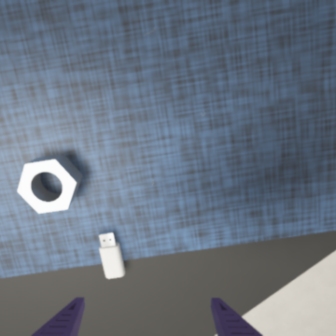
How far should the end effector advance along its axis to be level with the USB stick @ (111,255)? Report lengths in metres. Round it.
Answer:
0.09 m
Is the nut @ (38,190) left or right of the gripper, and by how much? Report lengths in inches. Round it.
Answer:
3 in to the left
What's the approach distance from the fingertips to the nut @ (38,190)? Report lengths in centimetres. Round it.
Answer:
9 cm
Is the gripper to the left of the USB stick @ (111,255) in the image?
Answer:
no
